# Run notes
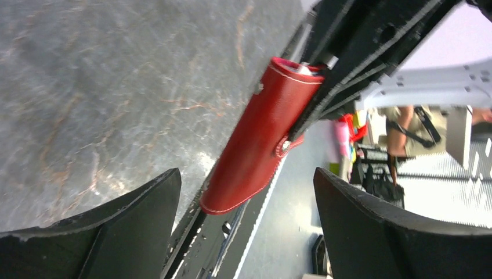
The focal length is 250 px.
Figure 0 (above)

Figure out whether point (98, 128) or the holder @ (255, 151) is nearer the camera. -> I'd say the holder @ (255, 151).
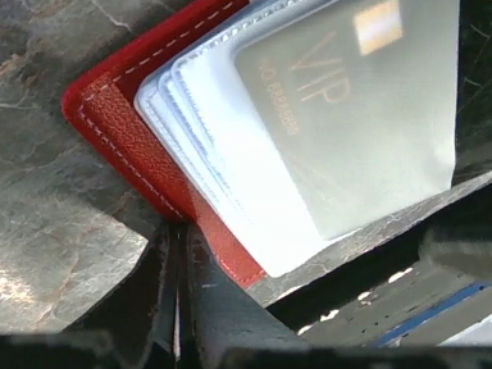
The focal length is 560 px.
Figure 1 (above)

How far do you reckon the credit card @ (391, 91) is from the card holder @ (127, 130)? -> It's about 5.6 centimeters.
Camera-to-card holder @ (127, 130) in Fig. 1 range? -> Close to 11.2 centimeters.
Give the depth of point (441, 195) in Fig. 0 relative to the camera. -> Point (441, 195) in Fig. 0 sits about 368.7 centimeters away.
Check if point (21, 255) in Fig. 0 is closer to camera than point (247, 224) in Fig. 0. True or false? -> true
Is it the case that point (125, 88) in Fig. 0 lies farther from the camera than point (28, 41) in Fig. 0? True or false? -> true
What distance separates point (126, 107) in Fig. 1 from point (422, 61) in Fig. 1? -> Estimated: 6.0 centimeters.
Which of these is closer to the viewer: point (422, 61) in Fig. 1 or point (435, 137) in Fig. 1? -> Point (422, 61) in Fig. 1 sits closer.
